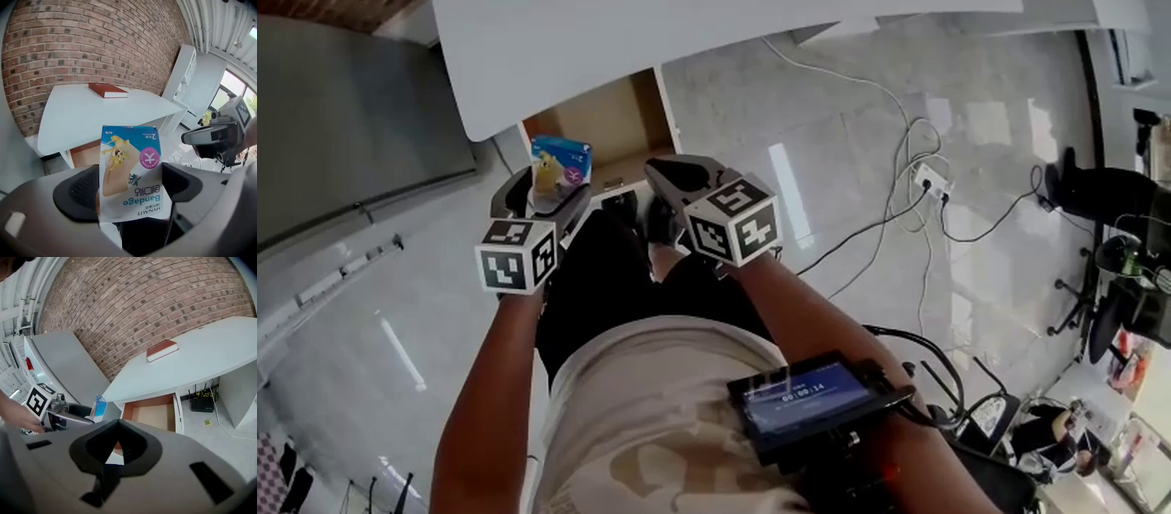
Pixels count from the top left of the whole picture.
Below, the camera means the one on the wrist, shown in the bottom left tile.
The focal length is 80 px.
### Looking at this photo, what's the depth of the desk drawer at pixel (153,414)?
Approximately 42.4 cm

### In three-dimensional space, how far apart are point (189,381) and the desk drawer at pixel (153,414)?
Approximately 31.1 cm

### Work out how far point (128,314) is from the camera's viewpoint.
Approximately 53.3 cm

### Along the viewing direction, how far away is point (57,350)?
Approximately 48.8 cm

### Distance of point (99,333) from the lens?
Approximately 69.5 cm

### How far away does point (65,359) sit from the point where this was shot?
Approximately 54.8 cm

### Need to know if point (189,381) is further from the camera than point (141,347). (Y/N)
N

### Between point (57,350) and point (65,359), what's the distance?
Approximately 11.4 cm

